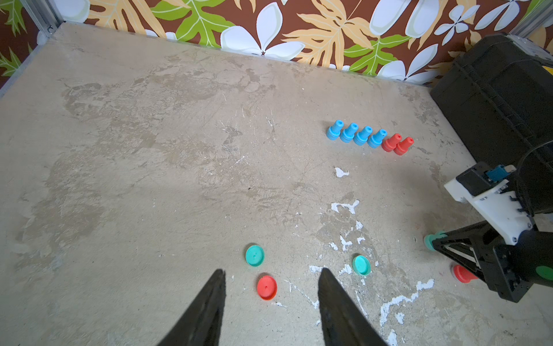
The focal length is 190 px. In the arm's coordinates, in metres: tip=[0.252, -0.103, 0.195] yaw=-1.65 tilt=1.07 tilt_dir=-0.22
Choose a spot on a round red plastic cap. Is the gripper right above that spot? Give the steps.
Round red plastic cap: at (268, 282)
Going straight down, the gripper lands at: (238, 296)
Error right in the image ≈ 0.037 m
Error up in the image ≈ 0.015 m
Image right, in the arm's axes = (cos(yaw), sin(yaw)) = (cos(-1.65), sin(-1.65)) = (-0.079, -0.997)
Image up, in the arm's axes = (-sin(yaw), cos(yaw)) = (0.997, -0.079)
Move = error right × image right + error up × image up = 0.037 × (-0.079, -0.997) + 0.015 × (0.997, -0.079) = (0.012, -0.038) m
Target = tip + move = (0.252, -0.103) + (0.012, -0.038) = (0.264, -0.141) m
Length of the move = √(0.012² + (-0.038)²) = 0.040 m
Lined up (within 0.02 m)? 0.040 ≥ 0.02, so no
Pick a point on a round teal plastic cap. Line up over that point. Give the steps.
Round teal plastic cap: at (254, 254)
Going straight down, the gripper lands at: (238, 296)
Error right in the image ≈ 0.017 m
Error up in the image ≈ 0.048 m
Image right, in the arm's axes = (cos(yaw), sin(yaw)) = (cos(-1.65), sin(-1.65)) = (-0.079, -0.997)
Image up, in the arm's axes = (-sin(yaw), cos(yaw)) = (0.997, -0.079)
Move = error right × image right + error up × image up = 0.017 × (-0.079, -0.997) + 0.048 × (0.997, -0.079) = (0.047, -0.021) m
Target = tip + move = (0.252, -0.103) + (0.047, -0.021) = (0.299, -0.124) m
Length of the move = √(0.047² + (-0.021)²) = 0.051 m
Lined up before the move (within 0.02 m)? 0.051 ≥ 0.02, so no
